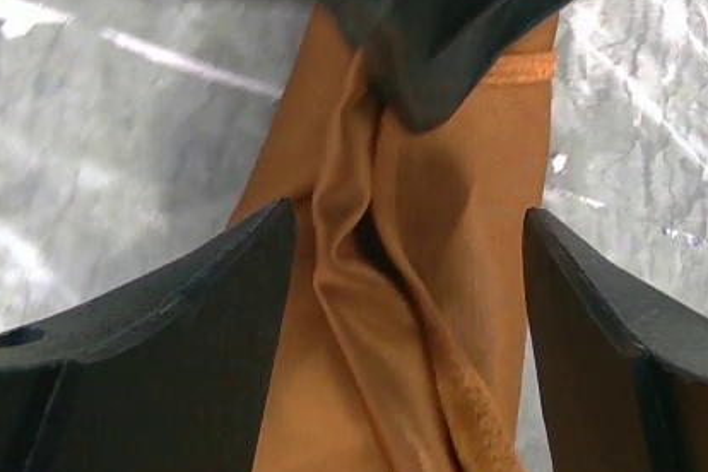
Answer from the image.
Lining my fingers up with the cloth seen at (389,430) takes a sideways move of 0.2 in to the left.
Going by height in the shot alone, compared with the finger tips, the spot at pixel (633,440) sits lower.
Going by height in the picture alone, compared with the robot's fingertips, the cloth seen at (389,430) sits lower.
